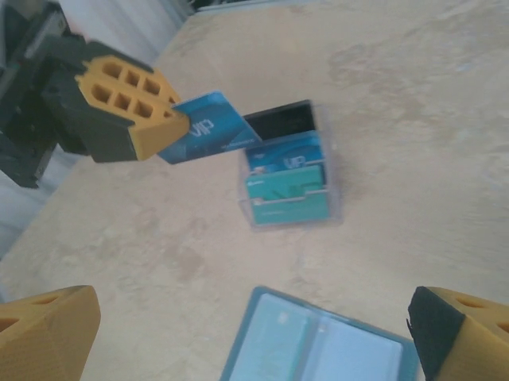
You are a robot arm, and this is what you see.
Prompt: x, y, z in centimeters of the blue card relative to the camera (x right, y down, z forward)?
Response: (-2.5, -4.1, 20.5)

